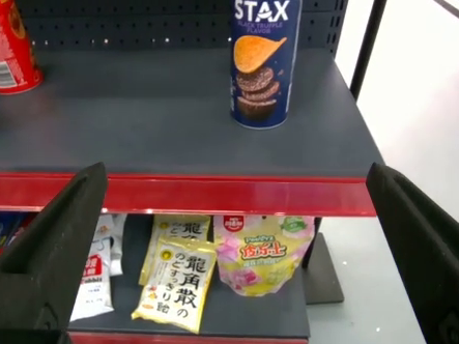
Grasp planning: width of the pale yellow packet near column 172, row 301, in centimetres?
approx. 12.1 centimeters
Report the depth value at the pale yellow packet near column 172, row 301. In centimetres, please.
approx. 67.5 centimeters
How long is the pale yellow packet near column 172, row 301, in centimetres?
approx. 18.8 centimeters
